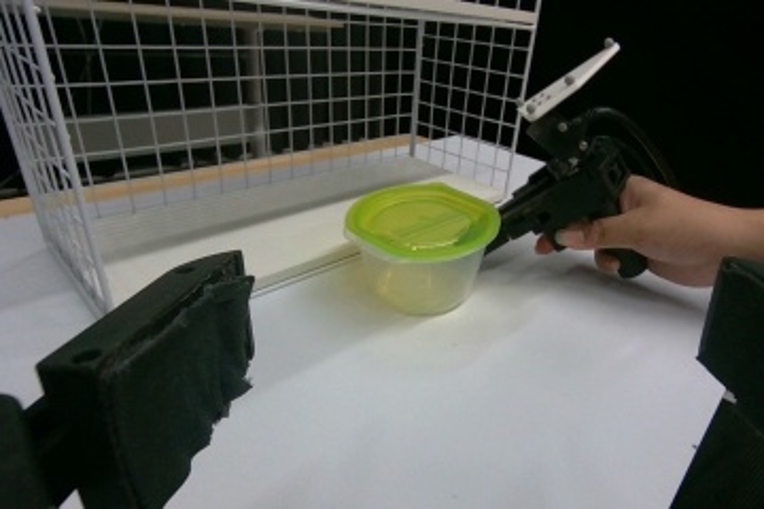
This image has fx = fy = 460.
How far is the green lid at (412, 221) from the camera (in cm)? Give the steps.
Physical size ≈ 10.6 cm
Endpoints: (346, 221), (499, 221)
Size in the image = 499 - 346 = 153 px
Distance = focal length × physical size / size in the image = 460 × 10.6 / 153 = 31.9 cm
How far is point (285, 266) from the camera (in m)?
0.344
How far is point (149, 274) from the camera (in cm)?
31.3
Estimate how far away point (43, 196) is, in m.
0.329
